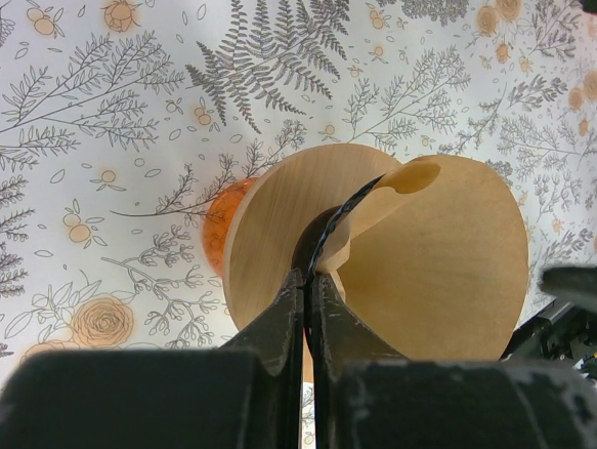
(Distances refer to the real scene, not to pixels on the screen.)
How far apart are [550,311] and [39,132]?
0.575 meters

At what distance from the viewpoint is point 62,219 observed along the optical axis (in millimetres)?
268

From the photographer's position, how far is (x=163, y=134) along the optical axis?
0.290 m

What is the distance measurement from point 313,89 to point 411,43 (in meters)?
0.115

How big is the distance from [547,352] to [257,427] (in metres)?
0.573

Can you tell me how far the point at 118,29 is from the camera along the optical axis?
10.69 inches

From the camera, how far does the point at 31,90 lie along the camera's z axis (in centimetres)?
25.5

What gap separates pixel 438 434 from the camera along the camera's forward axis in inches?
1.14

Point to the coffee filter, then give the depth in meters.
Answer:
[441,258], 0.171 meters

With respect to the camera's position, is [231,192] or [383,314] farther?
[231,192]

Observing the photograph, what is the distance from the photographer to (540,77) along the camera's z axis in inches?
17.89

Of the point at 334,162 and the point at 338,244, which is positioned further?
the point at 334,162

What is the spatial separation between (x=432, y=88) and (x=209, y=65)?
217 millimetres

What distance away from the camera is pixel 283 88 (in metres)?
0.324

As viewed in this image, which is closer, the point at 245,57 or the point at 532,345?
the point at 245,57

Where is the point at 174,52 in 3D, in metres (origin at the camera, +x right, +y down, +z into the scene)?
(-0.088, -0.122, 0.288)

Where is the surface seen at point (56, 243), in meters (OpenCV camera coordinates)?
(-0.159, 0.012, 0.268)

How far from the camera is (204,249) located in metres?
0.309

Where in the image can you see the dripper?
(224, 221)
